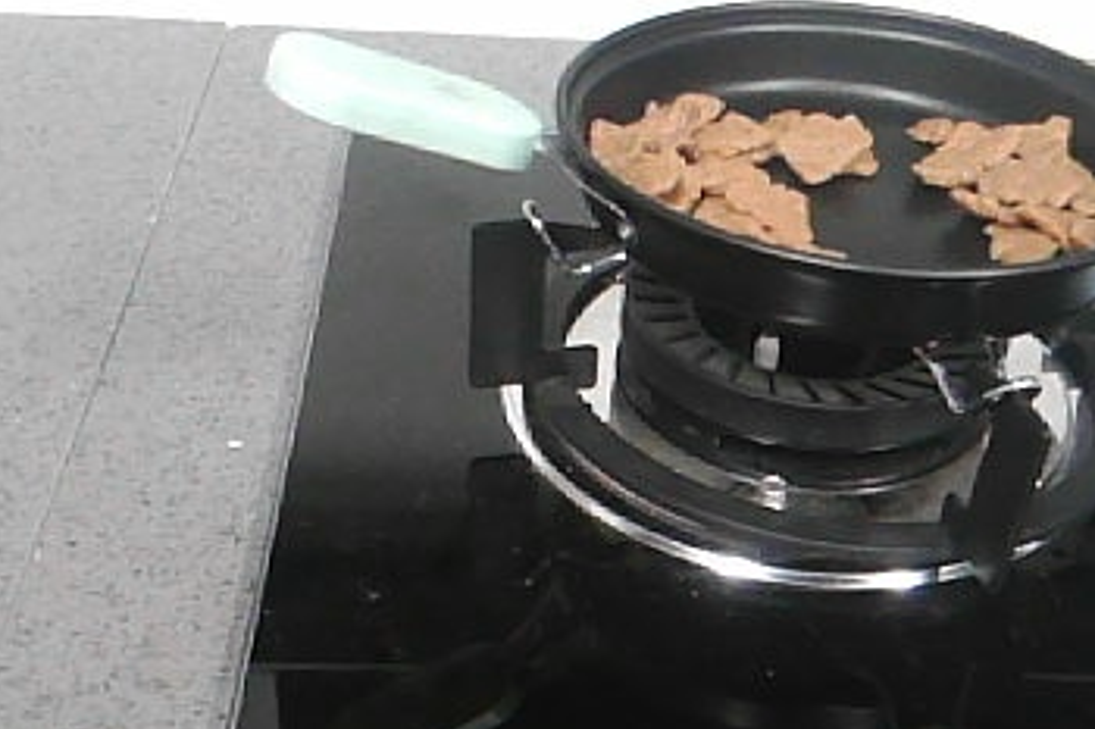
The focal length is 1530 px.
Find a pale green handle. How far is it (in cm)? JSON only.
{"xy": [358, 89], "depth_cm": 33.4}
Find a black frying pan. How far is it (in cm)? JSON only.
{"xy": [911, 280], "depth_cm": 34.2}
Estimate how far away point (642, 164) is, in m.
0.41
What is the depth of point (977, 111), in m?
0.46
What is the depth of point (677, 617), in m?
0.38
